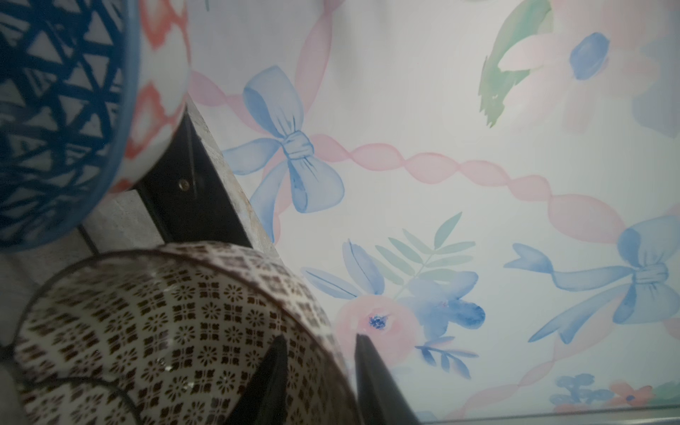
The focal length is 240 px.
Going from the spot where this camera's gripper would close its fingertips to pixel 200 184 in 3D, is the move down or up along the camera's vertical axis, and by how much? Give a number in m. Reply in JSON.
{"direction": "up", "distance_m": 0.063}

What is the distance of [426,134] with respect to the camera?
0.754 feet

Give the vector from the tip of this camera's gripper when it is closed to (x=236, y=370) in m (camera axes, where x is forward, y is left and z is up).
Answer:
(0.035, 0.045, -0.030)

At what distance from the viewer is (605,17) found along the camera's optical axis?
0.183 m

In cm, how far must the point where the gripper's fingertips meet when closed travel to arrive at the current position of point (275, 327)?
3.8

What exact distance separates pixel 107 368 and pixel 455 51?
0.295 m

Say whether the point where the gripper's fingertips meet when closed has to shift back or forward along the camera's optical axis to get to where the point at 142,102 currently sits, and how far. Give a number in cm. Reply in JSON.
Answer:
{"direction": "back", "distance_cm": 4.2}

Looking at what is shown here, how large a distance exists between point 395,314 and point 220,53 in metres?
0.349

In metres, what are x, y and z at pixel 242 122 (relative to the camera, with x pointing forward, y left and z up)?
(0.241, 0.081, 0.086)

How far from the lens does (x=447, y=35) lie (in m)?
0.197

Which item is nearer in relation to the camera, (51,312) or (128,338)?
(51,312)

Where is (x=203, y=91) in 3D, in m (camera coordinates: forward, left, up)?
(0.232, 0.115, 0.110)

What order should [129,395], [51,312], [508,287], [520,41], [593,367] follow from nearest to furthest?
[51,312], [129,395], [520,41], [508,287], [593,367]

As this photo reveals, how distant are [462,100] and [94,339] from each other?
0.286 m

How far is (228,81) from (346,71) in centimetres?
11.2

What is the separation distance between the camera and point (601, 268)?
267 millimetres

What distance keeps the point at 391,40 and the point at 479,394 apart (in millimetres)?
484

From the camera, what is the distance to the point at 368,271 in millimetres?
304

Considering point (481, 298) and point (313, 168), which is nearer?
point (313, 168)

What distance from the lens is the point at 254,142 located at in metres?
0.249

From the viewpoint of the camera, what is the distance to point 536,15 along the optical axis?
18.6 centimetres

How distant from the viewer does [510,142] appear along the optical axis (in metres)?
0.225

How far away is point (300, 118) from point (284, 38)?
0.063m

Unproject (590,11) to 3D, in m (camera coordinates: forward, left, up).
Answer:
(0.182, -0.204, 0.143)

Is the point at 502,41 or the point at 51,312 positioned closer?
the point at 51,312

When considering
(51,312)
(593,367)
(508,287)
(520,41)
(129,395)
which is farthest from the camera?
(593,367)

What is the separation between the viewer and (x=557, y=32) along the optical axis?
18.9 centimetres
